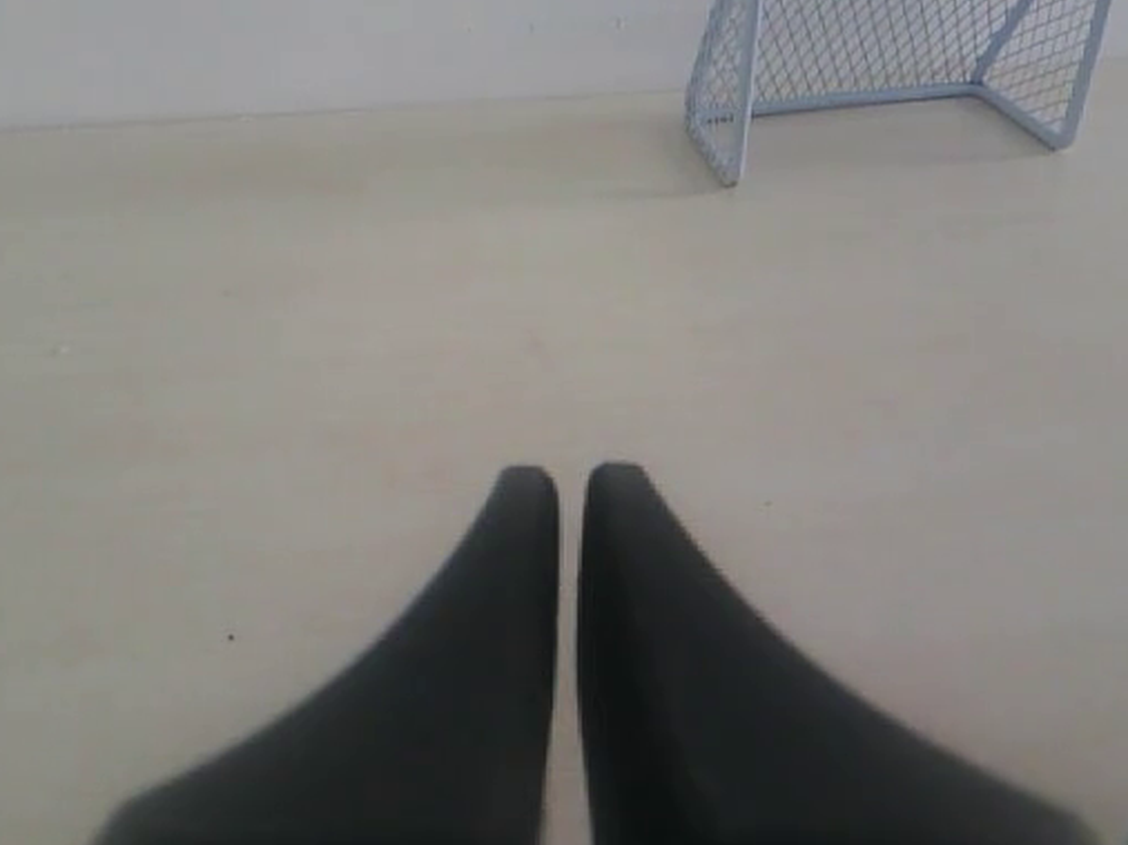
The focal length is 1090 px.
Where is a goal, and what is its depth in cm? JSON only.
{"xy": [990, 10], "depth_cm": 67.2}
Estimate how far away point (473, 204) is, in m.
0.590
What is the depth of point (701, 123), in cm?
63.9
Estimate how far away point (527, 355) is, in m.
0.468
